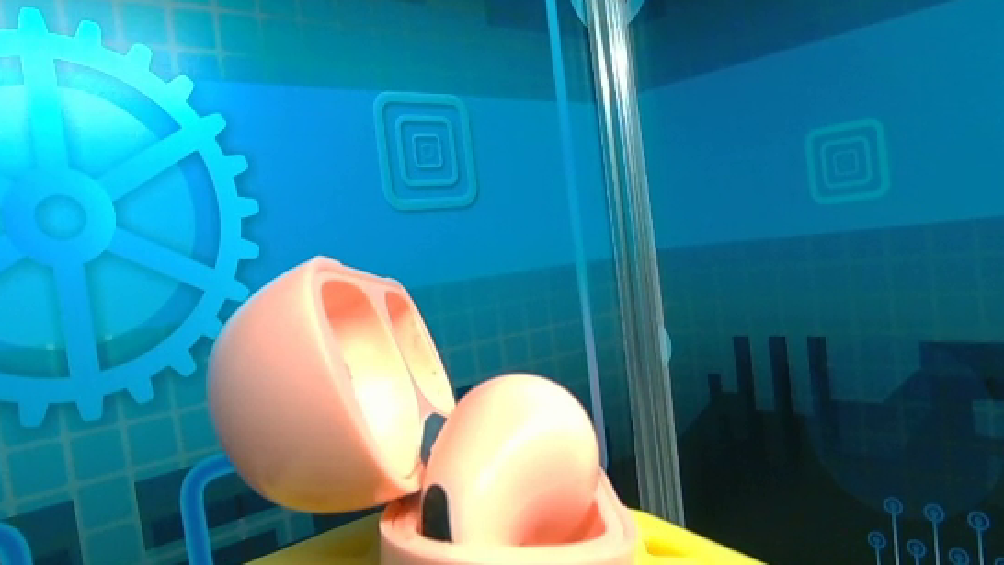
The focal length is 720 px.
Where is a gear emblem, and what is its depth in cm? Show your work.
Location: (79, 210)
Endpoints: (81, 23), (81, 416)
Size in pixels = 416 - 23 = 393 px
True size ≈ 28.5 cm
Depth = focal length × true size / size in pixels = 720 × 28.5 / 393 = 52.2 cm
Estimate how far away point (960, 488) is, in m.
0.657
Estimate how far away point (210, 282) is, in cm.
57.1
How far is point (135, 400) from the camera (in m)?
0.530
